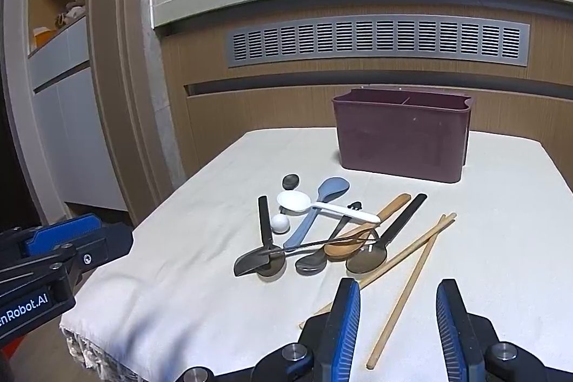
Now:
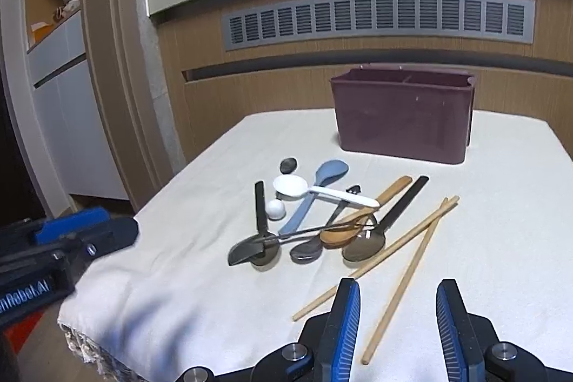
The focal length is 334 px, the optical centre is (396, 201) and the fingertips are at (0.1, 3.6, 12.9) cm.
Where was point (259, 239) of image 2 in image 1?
[264, 251]
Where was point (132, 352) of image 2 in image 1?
[138, 357]
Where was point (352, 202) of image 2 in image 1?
[353, 217]
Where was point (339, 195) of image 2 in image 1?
[341, 211]
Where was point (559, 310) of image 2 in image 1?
[555, 317]
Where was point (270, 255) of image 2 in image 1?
[276, 266]
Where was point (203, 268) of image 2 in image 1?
[209, 278]
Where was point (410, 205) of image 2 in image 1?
[409, 221]
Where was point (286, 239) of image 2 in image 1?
[291, 252]
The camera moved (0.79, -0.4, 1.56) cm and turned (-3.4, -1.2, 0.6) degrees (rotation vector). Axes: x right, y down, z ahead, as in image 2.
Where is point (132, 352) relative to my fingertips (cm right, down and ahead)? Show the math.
In image 1: (138, 357)
Lens distortion: too large to triangulate
Depth by eye ≈ 19.2 cm
Right of the camera ≈ -22.2 cm
Down from the camera ≈ 12.7 cm
From the fingertips = (right, down, depth) - fingertips = (-22.2, 12.7, 19.2) - (0.1, 3.6, 12.9) = (-22.3, 9.1, 6.3) cm
Between the fingers? no
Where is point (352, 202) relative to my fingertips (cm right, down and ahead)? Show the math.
In image 1: (353, 217)
Lens distortion: small
Without the rotation = (353, 217) rotated by (3.4, 1.2, -0.6) degrees = (360, 198)
Shift in x = 360 - 352 = 8 px, too small to triangulate
Depth by eye ≈ 35.5 cm
Right of the camera = (x - centre x) · depth / focal length = (352 - 396) · 35.5 / 334 = -4.7 cm
Down from the camera = (y - centre y) · depth / focal length = (202 - 201) · 35.5 / 334 = 0.1 cm
From the fingertips = (right, down, depth) - fingertips = (-4.7, 0.1, 35.5) - (0.1, 3.6, 12.9) = (-4.8, -3.5, 22.6) cm
Between the fingers? no
